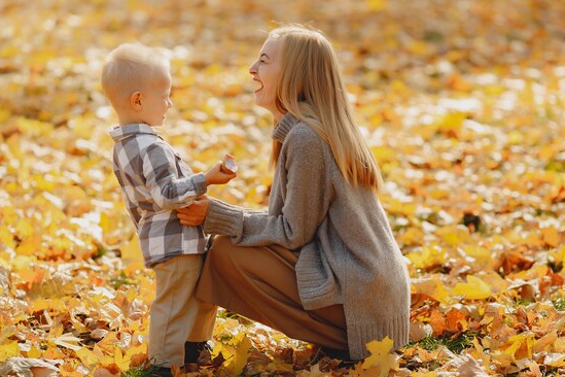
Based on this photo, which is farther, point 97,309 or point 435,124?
point 435,124

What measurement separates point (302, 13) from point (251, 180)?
909 centimetres

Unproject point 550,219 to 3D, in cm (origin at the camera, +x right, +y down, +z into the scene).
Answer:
(148, 17, 921)

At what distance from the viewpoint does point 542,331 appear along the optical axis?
6185 millimetres

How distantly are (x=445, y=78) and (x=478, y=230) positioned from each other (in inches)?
270

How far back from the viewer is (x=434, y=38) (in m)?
18.1

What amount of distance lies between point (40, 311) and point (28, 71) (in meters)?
7.95

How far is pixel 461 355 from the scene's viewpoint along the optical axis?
6.05 meters

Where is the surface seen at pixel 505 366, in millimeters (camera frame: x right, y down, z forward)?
(769, 611, 5722)

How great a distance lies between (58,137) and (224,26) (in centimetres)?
717

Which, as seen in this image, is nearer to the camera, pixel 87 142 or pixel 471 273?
pixel 471 273

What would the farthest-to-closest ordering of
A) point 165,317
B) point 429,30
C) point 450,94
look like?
point 429,30 → point 450,94 → point 165,317

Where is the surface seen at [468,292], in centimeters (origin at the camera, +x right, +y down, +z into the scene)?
(78, 43, 696)

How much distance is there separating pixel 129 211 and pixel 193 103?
7.72 metres

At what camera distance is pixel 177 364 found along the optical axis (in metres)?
5.80

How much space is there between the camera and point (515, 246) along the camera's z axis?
27.4 ft

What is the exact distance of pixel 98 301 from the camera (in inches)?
273

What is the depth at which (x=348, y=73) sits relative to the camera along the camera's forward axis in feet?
52.8

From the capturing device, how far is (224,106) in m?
13.7

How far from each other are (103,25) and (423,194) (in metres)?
8.73

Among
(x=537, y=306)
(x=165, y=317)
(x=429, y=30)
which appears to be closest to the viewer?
(x=165, y=317)

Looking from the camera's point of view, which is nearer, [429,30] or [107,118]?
[107,118]

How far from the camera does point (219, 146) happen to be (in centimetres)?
1189
